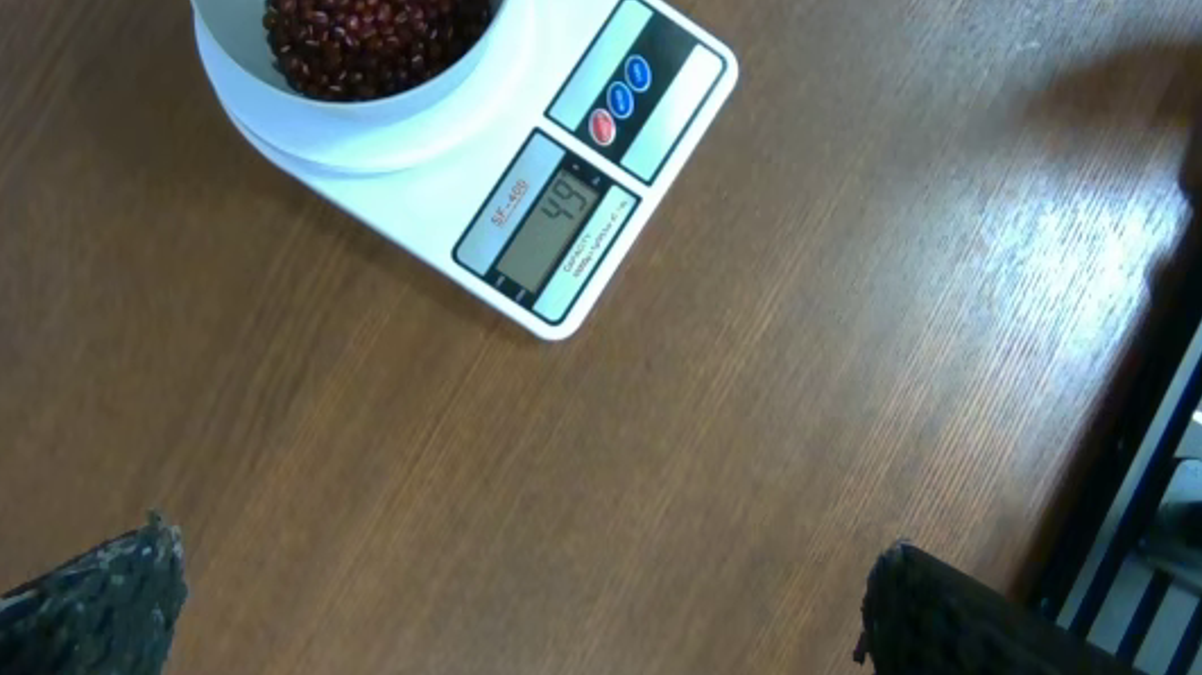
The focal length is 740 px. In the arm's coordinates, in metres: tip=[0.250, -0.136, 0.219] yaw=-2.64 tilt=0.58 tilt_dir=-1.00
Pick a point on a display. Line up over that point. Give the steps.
Display: pixel (551, 232)
Going straight down, the gripper lands at: (557, 459)
Error right in the picture: about -0.003 m
Error up in the picture: about 0.096 m
Picture right, in the arm's axes = (cos(yaw), sin(yaw)) = (cos(-2.64), sin(-2.64)) = (-0.877, -0.481)
Picture up, in the arm's axes = (-sin(yaw), cos(yaw)) = (0.481, -0.877)
Move = error right * picture right + error up * picture up = -0.003 * (-0.877, -0.481) + 0.096 * (0.481, -0.877) = (0.049, -0.083) m
Target = tip + move = (0.250, -0.136) + (0.049, -0.083) = (0.299, -0.219) m
Length of the move = sqrt(0.049^2 + (-0.083)^2) = 0.096 m
Already lined up (within 0.02 m)? 0.096 >= 0.02, so no
